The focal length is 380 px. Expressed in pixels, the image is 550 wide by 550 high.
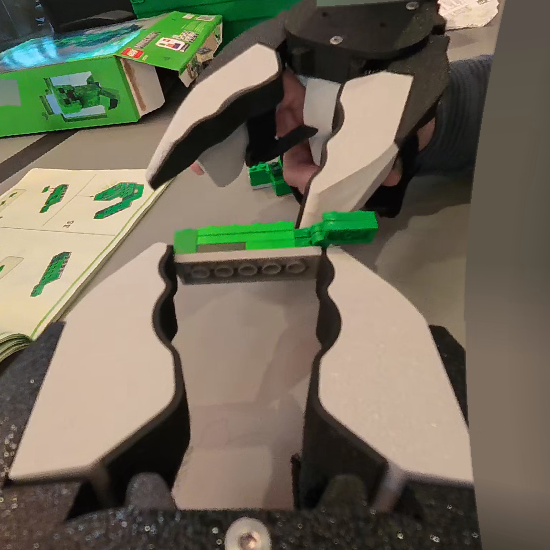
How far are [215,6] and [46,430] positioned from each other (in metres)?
0.652

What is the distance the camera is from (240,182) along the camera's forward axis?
331 millimetres

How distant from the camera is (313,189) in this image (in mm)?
141

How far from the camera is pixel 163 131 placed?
0.436 metres

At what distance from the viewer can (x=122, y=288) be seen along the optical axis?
101 millimetres

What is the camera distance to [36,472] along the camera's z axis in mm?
58

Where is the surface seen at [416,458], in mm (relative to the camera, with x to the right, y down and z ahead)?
(23, 30, 66)

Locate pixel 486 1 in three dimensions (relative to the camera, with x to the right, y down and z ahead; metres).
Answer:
(0.256, -0.336, 0.495)

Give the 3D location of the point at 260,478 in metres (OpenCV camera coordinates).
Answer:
(-0.007, 0.082, 0.156)

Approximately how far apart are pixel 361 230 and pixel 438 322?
107 mm

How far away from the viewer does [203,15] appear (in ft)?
1.792

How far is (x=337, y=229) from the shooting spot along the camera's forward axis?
11.9 centimetres

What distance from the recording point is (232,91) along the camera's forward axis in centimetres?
17.7

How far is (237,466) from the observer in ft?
0.527

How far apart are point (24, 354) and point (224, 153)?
15.3 centimetres
